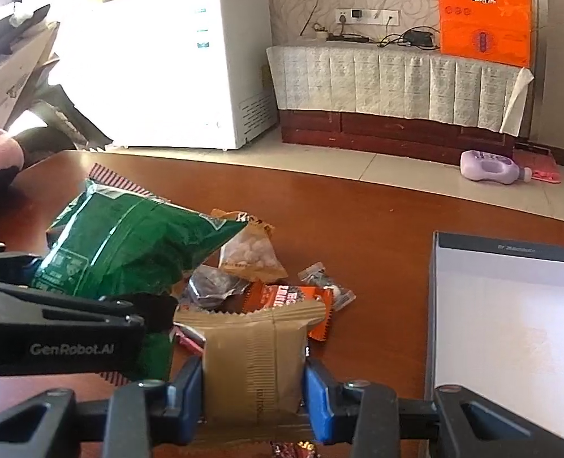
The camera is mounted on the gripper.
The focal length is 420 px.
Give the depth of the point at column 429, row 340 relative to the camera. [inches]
Approximately 10.8 inches.
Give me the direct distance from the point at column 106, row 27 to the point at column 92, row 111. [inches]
Approximately 21.8 inches.
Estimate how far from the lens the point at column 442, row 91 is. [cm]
Approximately 166.6 centimeters.
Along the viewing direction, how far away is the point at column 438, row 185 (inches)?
Approximately 64.2 inches.
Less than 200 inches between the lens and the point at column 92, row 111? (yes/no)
Yes.
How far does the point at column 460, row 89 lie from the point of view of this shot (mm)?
Approximately 1624 millimeters.
